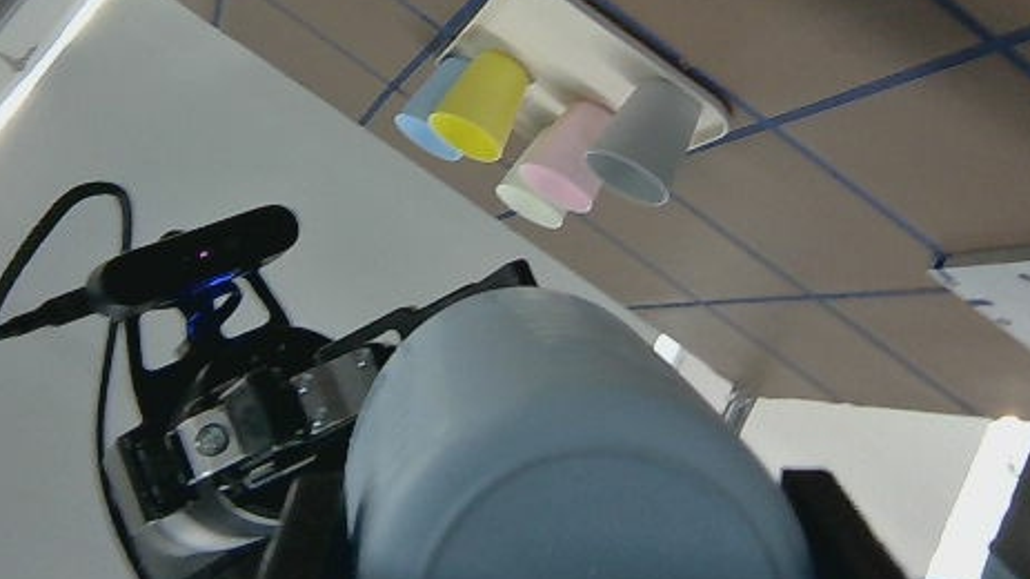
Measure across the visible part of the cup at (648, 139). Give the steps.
Real size ≈ 5.3 cm
Edges: (608, 124), (683, 153)
Size in pixels = sqrt((683 - 608)^2 + (153 - 124)^2) = 80 px
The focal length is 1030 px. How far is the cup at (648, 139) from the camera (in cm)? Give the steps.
Depth = focal length * real size / size in pixels = 1030 * 5.3 / 80 = 68.2 cm
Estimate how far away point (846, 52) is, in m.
0.540
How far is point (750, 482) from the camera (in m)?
0.130
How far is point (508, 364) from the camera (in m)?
0.143
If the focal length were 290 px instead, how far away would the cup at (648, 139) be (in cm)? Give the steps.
Depth = focal length * real size / size in pixels = 290 * 5.3 / 80 = 19.2 cm
